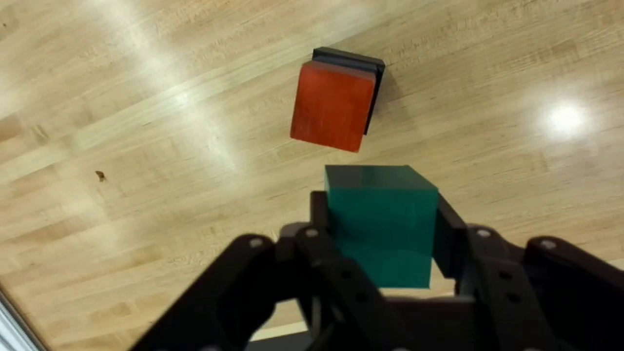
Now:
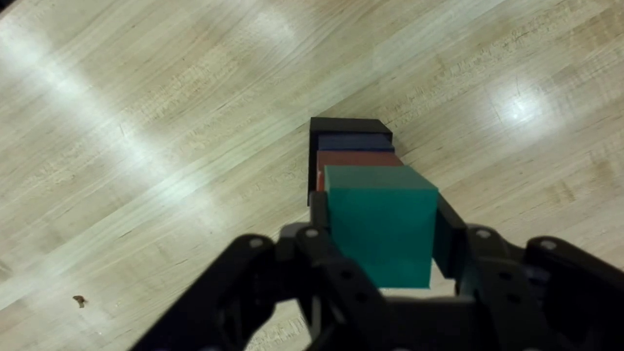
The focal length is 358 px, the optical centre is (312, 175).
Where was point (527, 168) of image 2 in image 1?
[510, 133]
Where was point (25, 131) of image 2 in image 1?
[76, 14]
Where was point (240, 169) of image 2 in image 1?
[252, 84]
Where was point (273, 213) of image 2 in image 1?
[274, 130]
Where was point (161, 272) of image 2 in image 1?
[170, 164]
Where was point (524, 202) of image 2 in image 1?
[500, 164]
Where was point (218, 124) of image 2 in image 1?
[240, 38]
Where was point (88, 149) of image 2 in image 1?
[126, 41]
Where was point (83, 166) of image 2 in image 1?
[120, 56]
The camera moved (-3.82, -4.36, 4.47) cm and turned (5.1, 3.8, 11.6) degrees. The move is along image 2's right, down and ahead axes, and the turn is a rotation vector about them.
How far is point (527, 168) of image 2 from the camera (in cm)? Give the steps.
Same point in image 1: (510, 133)
Lens distortion: small
Without the rotation = (510, 133) rotated by (-5.1, -3.8, -11.6) degrees = (470, 131)
Parallax in x = 470 - 527 = -57 px
Pixels from centre = 470 - 312 = 158 px
Depth = (focal length * move right - pixels from centre * move ahead) / parallax = (358 * (-3.82) - 158 * 4.47) / (-57) = (-1367.56 - 706.26) / (-57) = -2073.82 / (-57) = 36.4 cm
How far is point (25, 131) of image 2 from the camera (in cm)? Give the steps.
Same point in image 1: (76, 14)
Lens distortion: small
Without the rotation = (76, 14) rotated by (-5.1, -3.8, -11.6) degrees = (23, 97)
Parallax in y = 97 - 131 = -34 px
Pixels from centre = 97 - 175 = -78 px
Depth = (focal length * move down - pixels from centre * move ahead) / parallax = (358 * (-4.36) - (-78) * 4.47) / (-34) = (-1560.88 - (-348.66)) / (-34) = -1212.22 / (-34) = 35.7 cm
